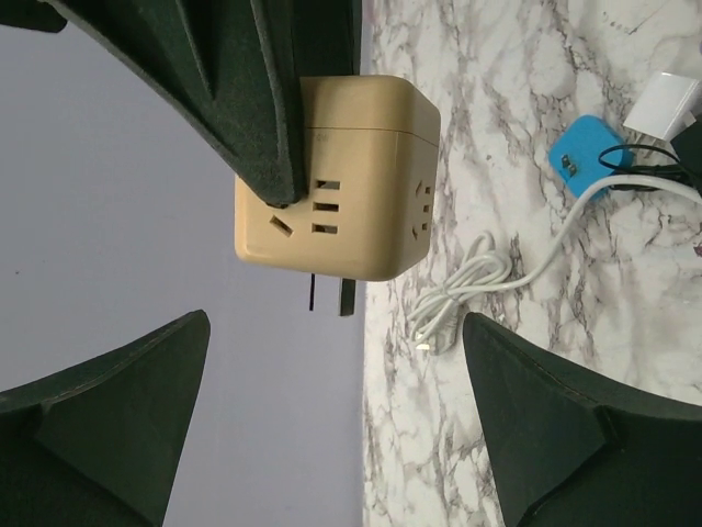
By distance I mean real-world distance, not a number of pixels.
direct distance the spot at pixel [476, 169]–the spot at pixel [475, 434] ... 31.2 cm
the spot at pixel [475, 434] depth from viewpoint ... 49.4 cm
farther from camera (the spot at pixel [425, 457] vs the spot at pixel [146, 434]) ... The spot at pixel [425, 457]
lens-to-spot at pixel [641, 407] distance ... 7.0 cm
camera depth of the spot at pixel [453, 19] ... 57.7 cm
